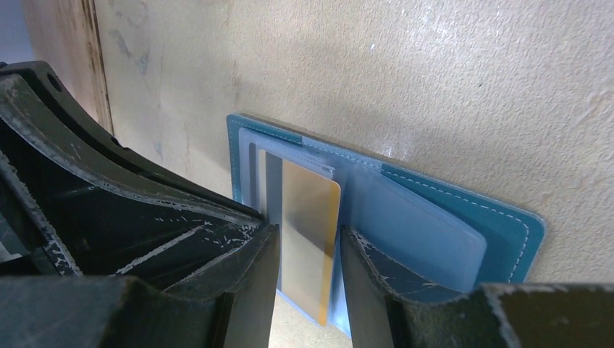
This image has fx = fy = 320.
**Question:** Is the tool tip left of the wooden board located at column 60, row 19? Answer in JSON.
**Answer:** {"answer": false}

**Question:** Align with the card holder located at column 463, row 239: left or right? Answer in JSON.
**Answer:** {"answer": "right"}

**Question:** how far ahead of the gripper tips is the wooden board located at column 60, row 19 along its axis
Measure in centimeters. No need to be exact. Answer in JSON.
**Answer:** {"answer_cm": 25}

